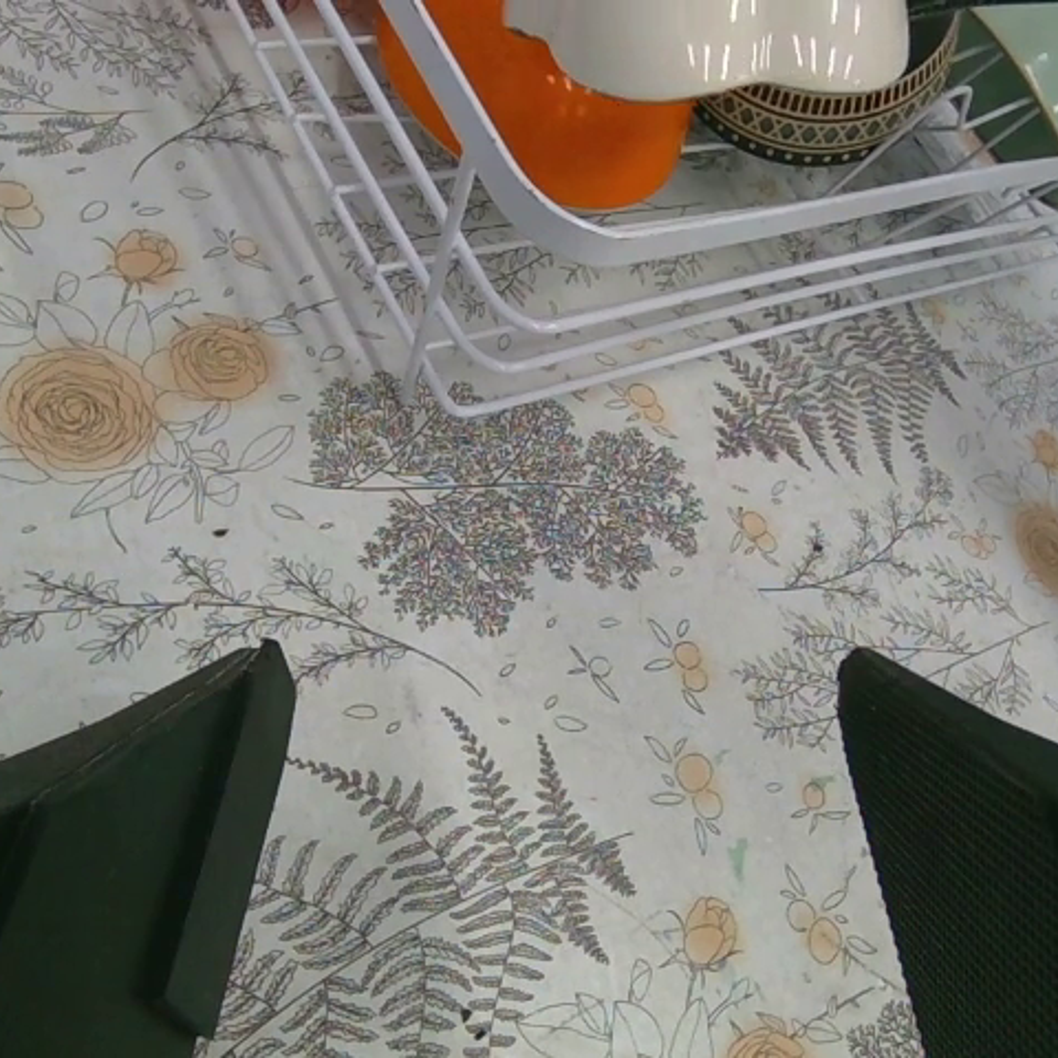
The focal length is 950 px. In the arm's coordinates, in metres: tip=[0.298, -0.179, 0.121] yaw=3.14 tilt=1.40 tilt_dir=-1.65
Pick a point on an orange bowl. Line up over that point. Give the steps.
Orange bowl: at (596, 144)
Where the gripper would land: (380, 810)
Offset right in the picture ≈ 0.037 m
Offset up in the picture ≈ 0.208 m
Picture right, in the arm's axes = (cos(yaw), sin(yaw)) = (cos(3.14), sin(3.14)) = (-1.000, 0.002)
Picture up, in the arm's axes = (-sin(yaw), cos(yaw)) = (-0.002, -1.000)
Move = offset right × picture right + offset up × picture up = 0.037 × (-1.000, 0.002) + 0.208 × (-0.002, -1.000) = (-0.037, -0.208) m
Goal = tip + move = (0.298, -0.179) + (-0.037, -0.208) = (0.261, -0.387) m
Length of the move = √((-0.037)² + (-0.208)²) = 0.211 m
Lined up before the move (within 0.02 m)? 0.211 ≥ 0.02, so no
